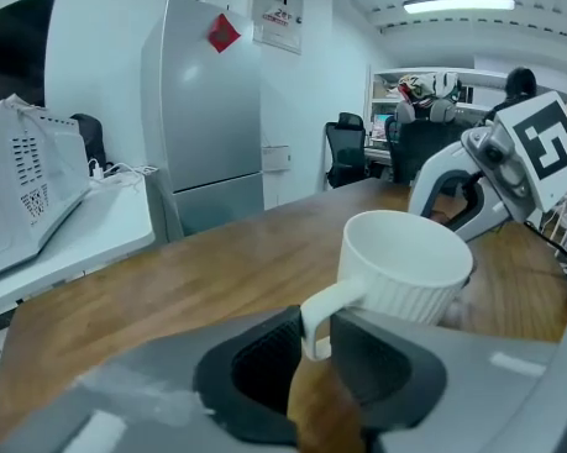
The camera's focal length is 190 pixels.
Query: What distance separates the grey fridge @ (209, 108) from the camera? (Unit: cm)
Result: It's roughly 73.2 centimetres from the lens.
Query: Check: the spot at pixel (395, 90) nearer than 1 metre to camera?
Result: no
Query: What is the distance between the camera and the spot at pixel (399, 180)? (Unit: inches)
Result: Roughly 40.1 inches from the viewpoint.
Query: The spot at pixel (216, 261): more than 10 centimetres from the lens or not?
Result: yes
